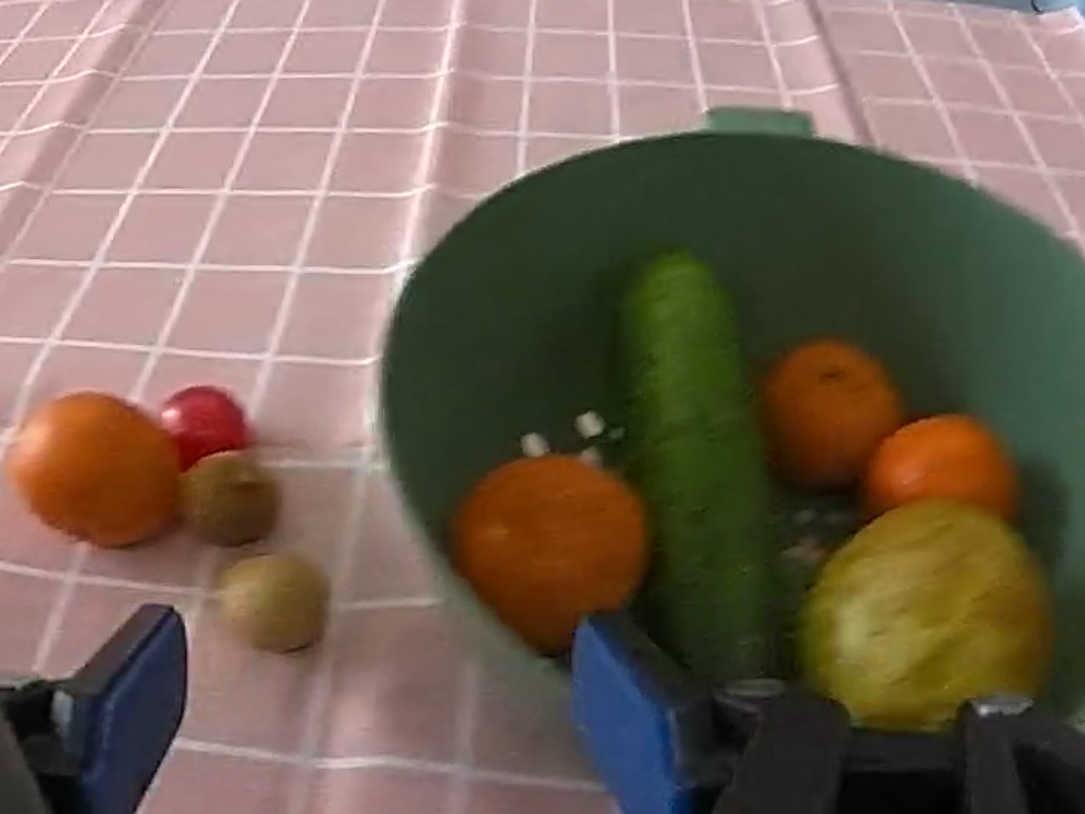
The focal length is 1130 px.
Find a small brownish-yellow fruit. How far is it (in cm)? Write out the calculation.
Position in the image: (231, 501)
Opposite edges: (181, 511), (278, 487)
Apparent span = √((278 − 181)² + (511 − 487)²) = 100 px
Actual span ≈ 2.7 cm
Depth = focal length × actual span / apparent span = 1130 × 2.7 / 100 = 30.5 cm
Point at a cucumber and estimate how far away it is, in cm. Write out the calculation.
Position in the image: (699, 466)
Opposite edges: (632, 474), (766, 463)
Apparent span = √((766 − 632)² + (474 − 463)²) = 134 px
Actual span ≈ 3.3 cm
Depth = focal length × actual span / apparent span = 1130 × 3.3 / 134 = 27.8 cm
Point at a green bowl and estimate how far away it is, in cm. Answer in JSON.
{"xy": [984, 317], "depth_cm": 28.2}
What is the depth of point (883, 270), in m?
0.30
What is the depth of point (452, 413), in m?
0.28
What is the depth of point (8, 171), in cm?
45.8
